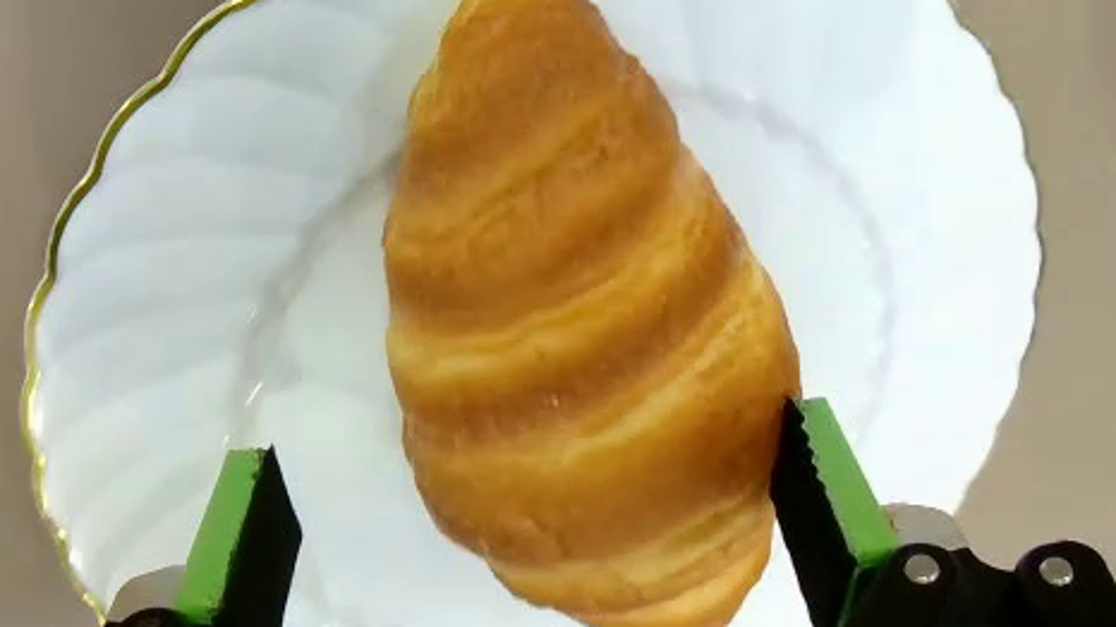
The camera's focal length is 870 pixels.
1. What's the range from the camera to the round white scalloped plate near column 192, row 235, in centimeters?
14.5 centimeters
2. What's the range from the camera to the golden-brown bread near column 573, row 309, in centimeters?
12.8 centimeters
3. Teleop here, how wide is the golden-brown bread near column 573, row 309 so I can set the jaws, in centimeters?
6.6 centimeters
